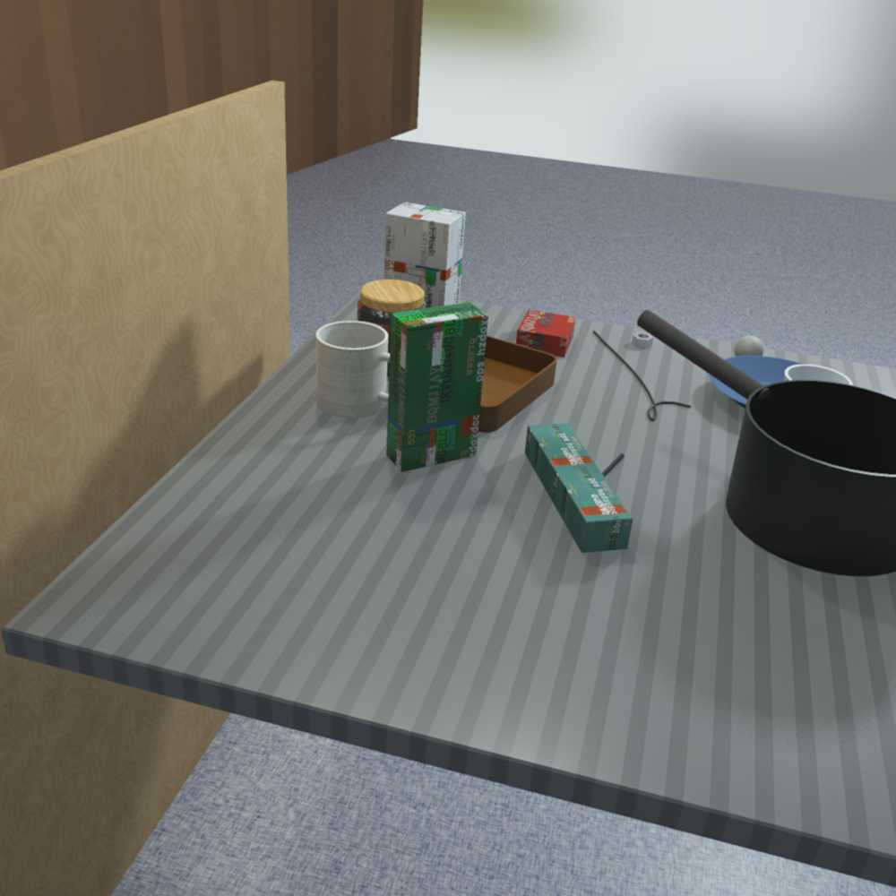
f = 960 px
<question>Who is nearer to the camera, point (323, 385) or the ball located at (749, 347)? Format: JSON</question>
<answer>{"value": "point (323, 385)"}</answer>
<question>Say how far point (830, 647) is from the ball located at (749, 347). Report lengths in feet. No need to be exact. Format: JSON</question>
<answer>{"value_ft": 2}</answer>
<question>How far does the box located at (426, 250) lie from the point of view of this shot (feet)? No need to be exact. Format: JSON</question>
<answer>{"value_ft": 4}</answer>
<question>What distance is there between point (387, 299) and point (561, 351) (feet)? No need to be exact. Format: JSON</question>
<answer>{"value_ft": 1}</answer>
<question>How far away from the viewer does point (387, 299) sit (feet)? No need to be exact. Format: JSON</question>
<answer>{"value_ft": 4}</answer>
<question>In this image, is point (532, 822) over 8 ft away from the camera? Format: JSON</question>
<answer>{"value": false}</answer>
